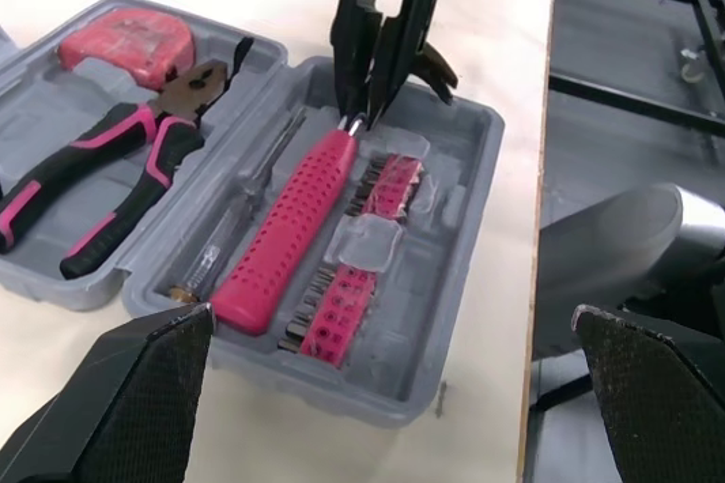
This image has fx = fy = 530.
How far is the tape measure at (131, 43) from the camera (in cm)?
27.8
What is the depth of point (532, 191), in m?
0.289
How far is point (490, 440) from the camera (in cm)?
19.5
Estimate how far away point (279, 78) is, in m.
0.294
